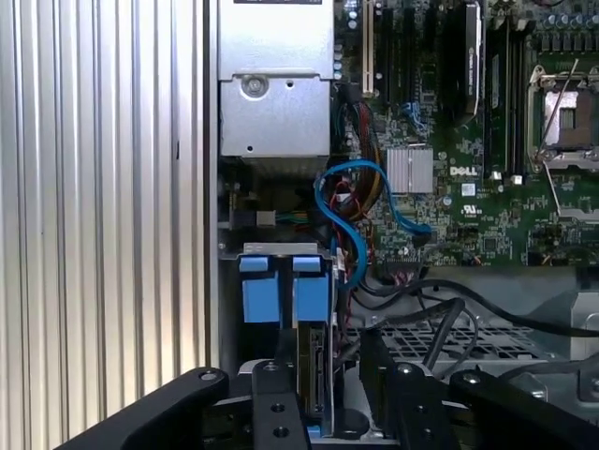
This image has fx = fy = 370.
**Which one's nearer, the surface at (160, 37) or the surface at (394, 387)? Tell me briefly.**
The surface at (394, 387) is closest.

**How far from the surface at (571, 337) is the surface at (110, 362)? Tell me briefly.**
~16.2 in

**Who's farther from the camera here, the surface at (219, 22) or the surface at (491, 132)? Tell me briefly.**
Looks like the surface at (491, 132).

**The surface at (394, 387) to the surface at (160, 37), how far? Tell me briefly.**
About 15.6 in.

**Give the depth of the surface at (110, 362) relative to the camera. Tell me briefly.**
The camera is 14.6 in from the surface at (110, 362).

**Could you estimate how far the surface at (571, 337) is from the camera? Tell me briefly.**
About 11.2 in.

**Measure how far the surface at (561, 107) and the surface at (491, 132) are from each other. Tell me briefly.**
About 3.1 in.

